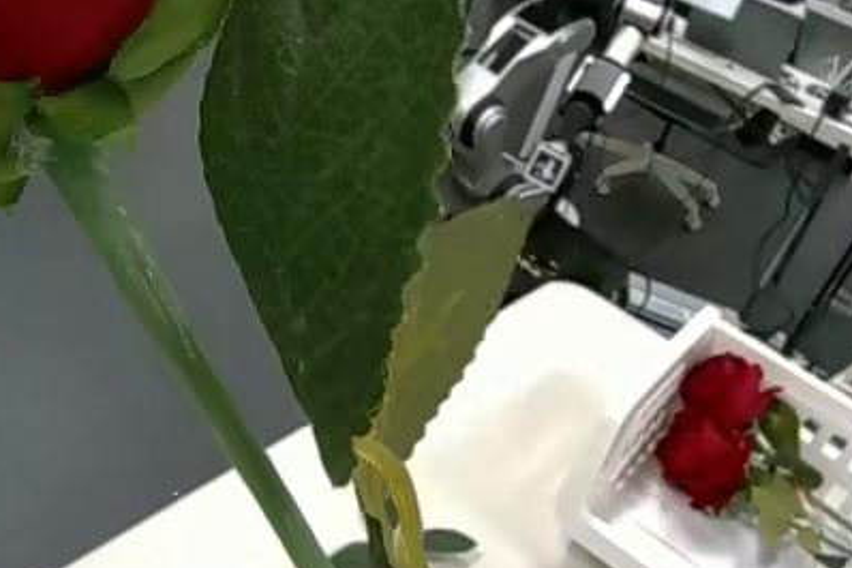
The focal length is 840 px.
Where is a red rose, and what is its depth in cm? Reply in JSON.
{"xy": [728, 395], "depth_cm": 71.7}
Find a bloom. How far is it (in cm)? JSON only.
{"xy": [696, 457], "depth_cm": 69.2}
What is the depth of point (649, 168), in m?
3.607
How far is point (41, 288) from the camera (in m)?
1.945
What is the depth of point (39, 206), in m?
2.212
